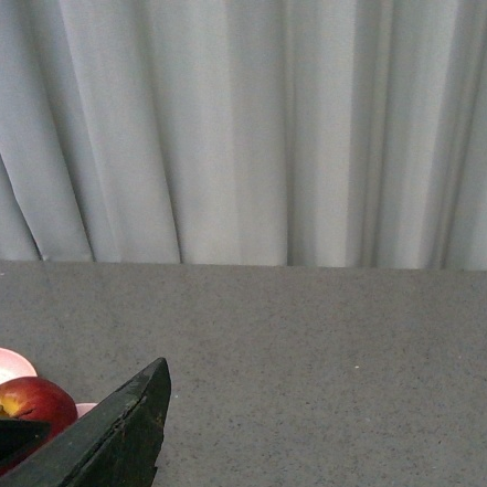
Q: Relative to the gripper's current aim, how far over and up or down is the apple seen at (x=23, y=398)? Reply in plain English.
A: Move the gripper 22.3 cm left and 18.0 cm down.
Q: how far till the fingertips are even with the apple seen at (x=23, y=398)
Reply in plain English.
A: It's 16.2 cm.
